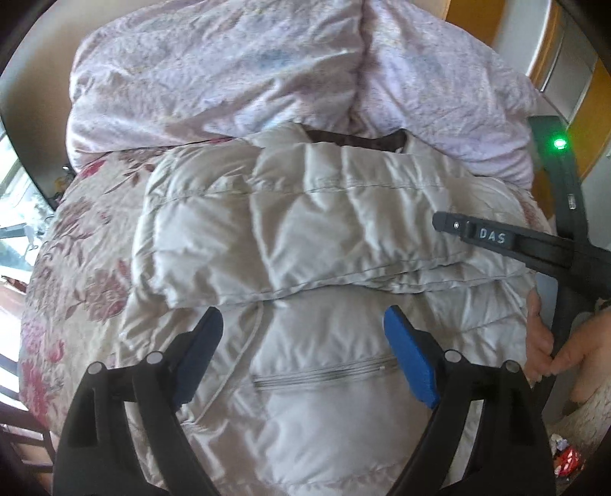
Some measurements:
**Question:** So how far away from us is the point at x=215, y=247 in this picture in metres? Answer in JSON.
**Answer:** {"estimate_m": 0.184}

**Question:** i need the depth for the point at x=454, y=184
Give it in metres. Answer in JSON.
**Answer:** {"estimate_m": 0.300}

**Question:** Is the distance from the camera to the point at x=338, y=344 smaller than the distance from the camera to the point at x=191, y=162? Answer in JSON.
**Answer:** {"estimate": true}

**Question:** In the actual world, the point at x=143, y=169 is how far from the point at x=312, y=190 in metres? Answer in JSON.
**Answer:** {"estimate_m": 0.318}

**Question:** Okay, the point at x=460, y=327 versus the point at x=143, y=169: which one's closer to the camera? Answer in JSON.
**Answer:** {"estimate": "point at x=460, y=327"}

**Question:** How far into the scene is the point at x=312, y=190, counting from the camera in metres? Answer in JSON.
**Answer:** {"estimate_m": 0.216}

